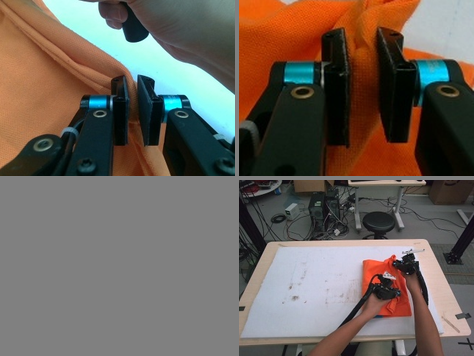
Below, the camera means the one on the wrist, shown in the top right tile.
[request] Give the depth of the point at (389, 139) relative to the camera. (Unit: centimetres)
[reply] 9.5
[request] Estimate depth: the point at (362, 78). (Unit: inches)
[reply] 4.2
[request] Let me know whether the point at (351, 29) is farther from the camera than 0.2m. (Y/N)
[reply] N
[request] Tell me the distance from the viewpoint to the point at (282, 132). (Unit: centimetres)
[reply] 6.1
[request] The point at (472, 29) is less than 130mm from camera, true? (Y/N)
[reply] N
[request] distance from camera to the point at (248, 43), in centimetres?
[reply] 15.6
